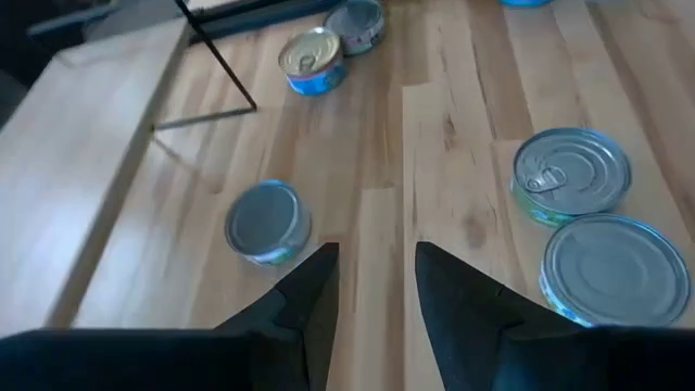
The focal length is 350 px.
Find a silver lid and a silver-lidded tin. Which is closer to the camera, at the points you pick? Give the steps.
Silver lid: at (570, 162), depth: about 29.2 cm
Silver-lidded tin: at (268, 217), depth: about 35.5 cm
Compare the depths: 29.2 < 35.5
Answer: silver lid
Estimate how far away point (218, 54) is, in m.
0.416
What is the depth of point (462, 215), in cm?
32.9
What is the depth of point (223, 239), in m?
0.399
